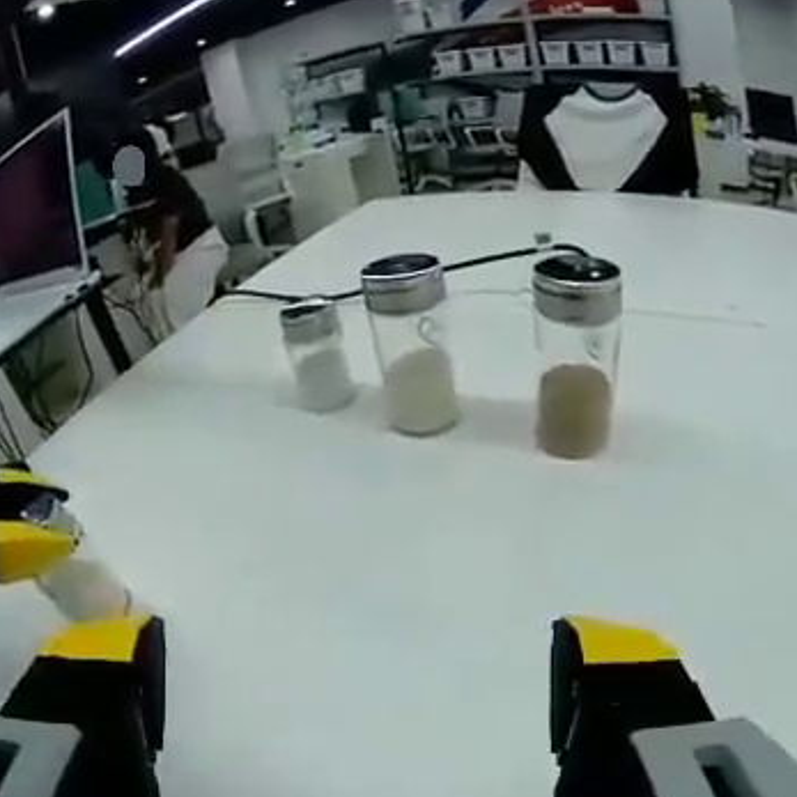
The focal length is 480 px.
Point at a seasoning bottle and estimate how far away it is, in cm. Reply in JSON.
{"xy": [400, 283], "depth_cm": 29.4}
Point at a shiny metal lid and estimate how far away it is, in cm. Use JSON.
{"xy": [579, 288], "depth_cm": 24.2}
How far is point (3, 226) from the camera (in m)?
0.62
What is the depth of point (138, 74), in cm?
436.6
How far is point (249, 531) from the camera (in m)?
0.31
